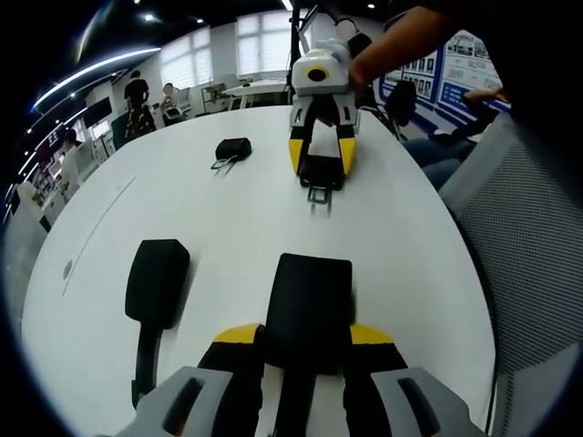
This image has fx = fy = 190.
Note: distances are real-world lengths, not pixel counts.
| the point at (283, 236)–the point at (326, 68) distance | 217 mm. |
| lens-to-point at (326, 68) distance | 176 mm. |
| lens-to-point at (283, 236) distance | 182 mm. |
| the point at (439, 357) distance from viewpoint | 98 mm. |
| lens-to-point at (170, 330) distance | 117 mm. |
